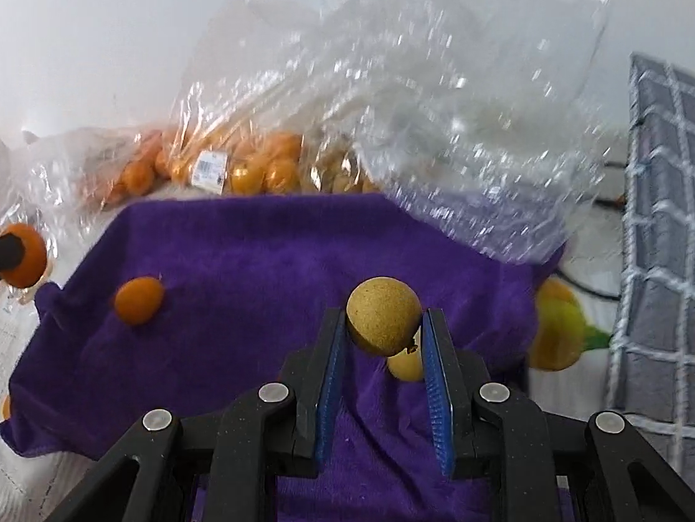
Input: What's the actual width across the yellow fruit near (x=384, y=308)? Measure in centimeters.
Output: The real width of the yellow fruit near (x=384, y=308) is roughly 2.3 centimeters.
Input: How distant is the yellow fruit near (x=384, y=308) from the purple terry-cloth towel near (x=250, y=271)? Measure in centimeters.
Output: The distance separating the purple terry-cloth towel near (x=250, y=271) and the yellow fruit near (x=384, y=308) is roughly 18.1 centimeters.
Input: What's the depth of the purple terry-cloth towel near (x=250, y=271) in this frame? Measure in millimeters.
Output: The z-distance from the camera to the purple terry-cloth towel near (x=250, y=271) is 267 millimeters.
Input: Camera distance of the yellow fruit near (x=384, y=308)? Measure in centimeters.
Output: The yellow fruit near (x=384, y=308) has a depth from the camera of 11.5 centimeters.
